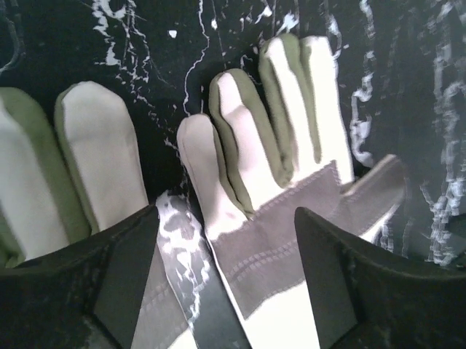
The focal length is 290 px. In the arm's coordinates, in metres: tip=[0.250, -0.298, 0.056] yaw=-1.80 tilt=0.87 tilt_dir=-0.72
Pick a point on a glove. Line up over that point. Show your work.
Glove: at (258, 163)
Where the gripper would land: (208, 204)
Offset right in the image ≈ 0.035 m
Offset up in the image ≈ 0.022 m
Image right, in the arm's axes = (cos(yaw), sin(yaw)) = (cos(-1.80), sin(-1.80)) = (-0.227, -0.974)
Image up, in the arm's axes = (-sin(yaw), cos(yaw)) = (0.974, -0.227)
Move = offset right × image right + offset up × image up = 0.035 × (-0.227, -0.974) + 0.022 × (0.974, -0.227) = (0.013, -0.039) m
New position = tip + move = (0.250, -0.298) + (0.013, -0.039) = (0.263, -0.337) m
Length of the move = √(0.013² + (-0.039)²) = 0.041 m
Lined up to begin with (within 0.02 m)? 0.041 ≥ 0.02, so no
